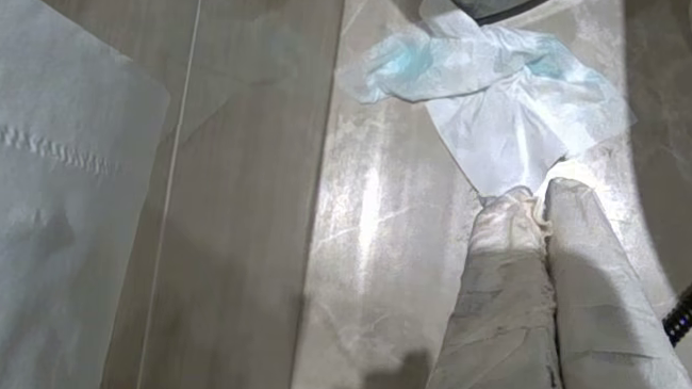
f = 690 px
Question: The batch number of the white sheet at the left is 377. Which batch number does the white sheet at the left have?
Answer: Batch number 377.

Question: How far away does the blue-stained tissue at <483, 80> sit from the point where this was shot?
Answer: 629 mm.

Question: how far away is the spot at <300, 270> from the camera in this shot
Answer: 621 mm.

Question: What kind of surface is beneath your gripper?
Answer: It is a glossy, grey-brown surface that looks like marble tile.

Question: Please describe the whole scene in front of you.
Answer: My two gripper fingers, covered in a pale wrapping, point at a crumpled white tissue with blue-green patches. The surface below is shiny, grey-brown and marbled, with a bright light reflecting off it. A white sheet with an embossed line of marks is at the left, and part of a dark, rounded object shows at the top.

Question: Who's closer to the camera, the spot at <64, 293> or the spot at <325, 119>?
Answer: The spot at <64, 293>.

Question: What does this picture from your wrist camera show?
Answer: Two pale, wrapped gripper fingers reach toward a crumpled white tissue with blue-green stains on a shiny, stone-like surface.

